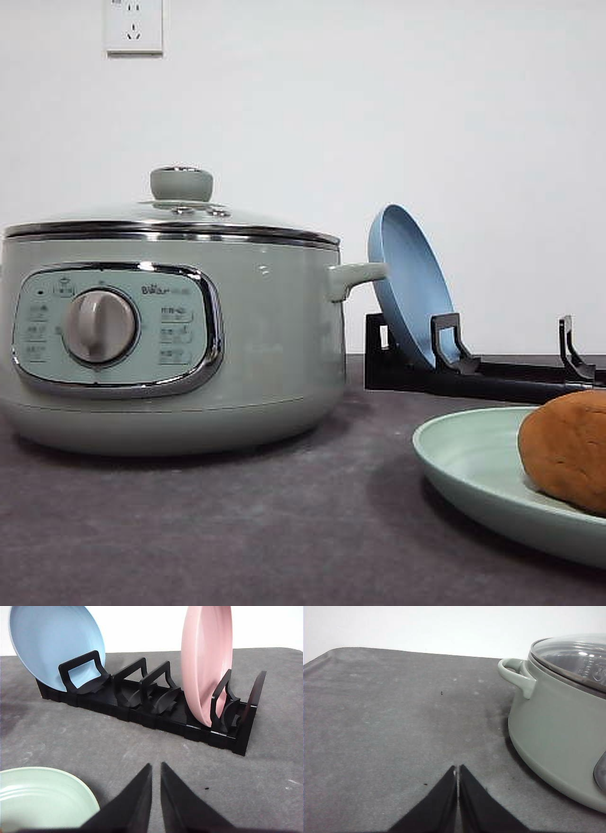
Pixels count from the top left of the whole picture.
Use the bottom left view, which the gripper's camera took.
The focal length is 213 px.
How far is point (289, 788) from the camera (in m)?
0.25
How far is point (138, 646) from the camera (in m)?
0.69
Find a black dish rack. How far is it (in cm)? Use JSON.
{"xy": [156, 706], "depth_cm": 35.4}
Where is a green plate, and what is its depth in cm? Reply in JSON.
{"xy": [42, 797], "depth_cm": 23.7}
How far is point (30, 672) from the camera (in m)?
0.36
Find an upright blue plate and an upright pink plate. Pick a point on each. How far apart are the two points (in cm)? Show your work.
Upright blue plate: pixel (52, 645), depth: about 41.9 cm
Upright pink plate: pixel (205, 658), depth: about 34.1 cm
Difference across the image: about 28.3 cm
Depth difference = 41.9 - 34.1 = 7.8 cm
Straight-line distance = sqrt(difference across the image^2 + depth difference^2) = sqrt(28.3^2 + 7.8^2) = 29.4 cm
